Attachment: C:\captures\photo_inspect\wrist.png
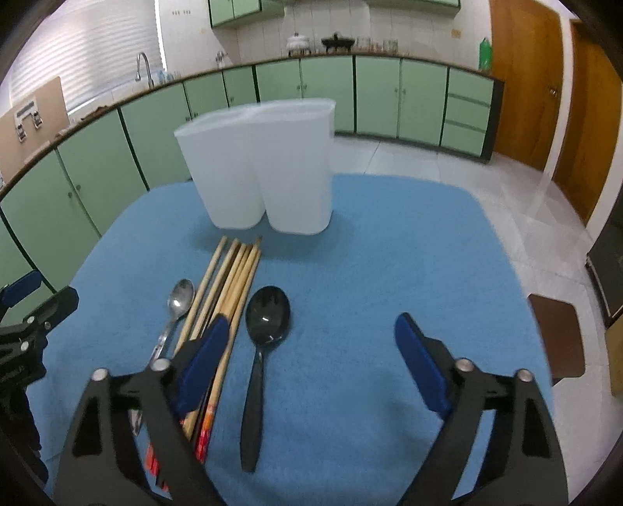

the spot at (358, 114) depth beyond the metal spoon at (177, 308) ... 1.52 meters
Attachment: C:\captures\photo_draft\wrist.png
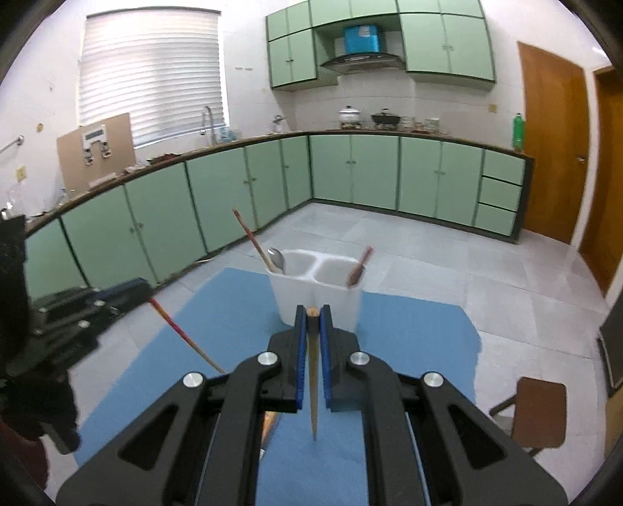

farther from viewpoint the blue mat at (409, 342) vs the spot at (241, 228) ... the spot at (241, 228)
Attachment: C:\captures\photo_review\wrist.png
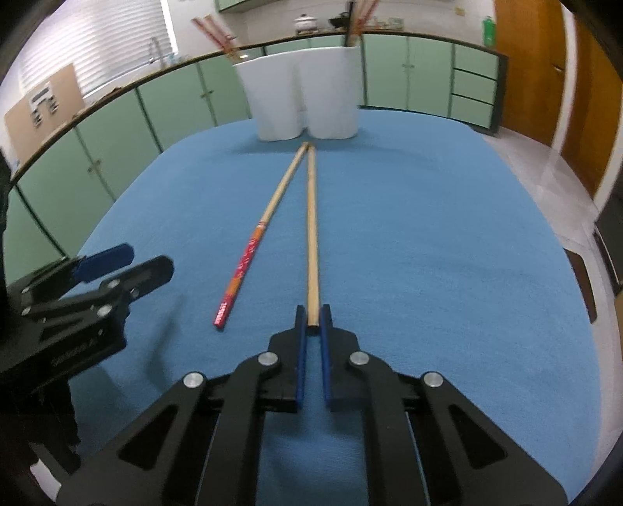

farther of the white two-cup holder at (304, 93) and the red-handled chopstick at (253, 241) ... the white two-cup holder
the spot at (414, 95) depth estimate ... 1.51 meters
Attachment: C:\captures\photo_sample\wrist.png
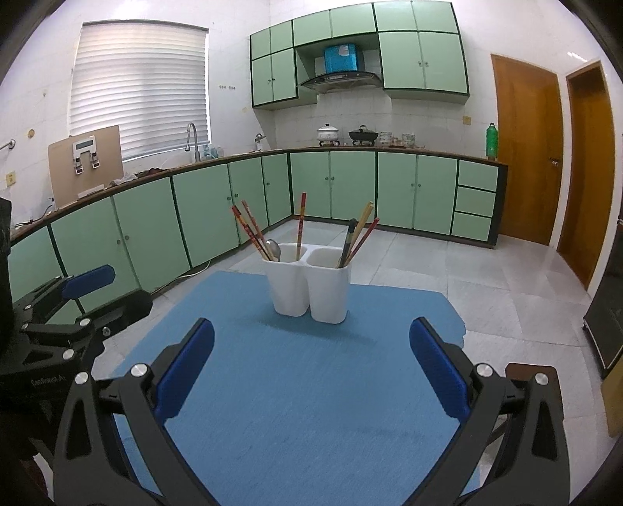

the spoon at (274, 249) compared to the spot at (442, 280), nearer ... the spoon at (274, 249)
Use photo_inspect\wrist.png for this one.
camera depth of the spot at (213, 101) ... 1.40 meters
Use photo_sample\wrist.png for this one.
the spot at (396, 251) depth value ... 1.80 meters
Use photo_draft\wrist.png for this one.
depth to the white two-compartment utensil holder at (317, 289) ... 0.34 meters
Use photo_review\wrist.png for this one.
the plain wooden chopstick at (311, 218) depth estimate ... 0.18 meters
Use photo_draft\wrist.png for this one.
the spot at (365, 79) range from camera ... 2.01 meters
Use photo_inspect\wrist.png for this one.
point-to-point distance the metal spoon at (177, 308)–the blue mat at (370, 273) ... 0.17 meters
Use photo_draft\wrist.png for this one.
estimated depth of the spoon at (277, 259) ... 0.39 meters
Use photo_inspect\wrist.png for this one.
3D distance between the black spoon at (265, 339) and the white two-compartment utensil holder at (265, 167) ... 0.14 meters
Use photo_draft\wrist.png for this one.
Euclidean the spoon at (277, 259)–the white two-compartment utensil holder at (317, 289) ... 0.09 meters
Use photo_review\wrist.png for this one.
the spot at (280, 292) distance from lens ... 0.15 meters
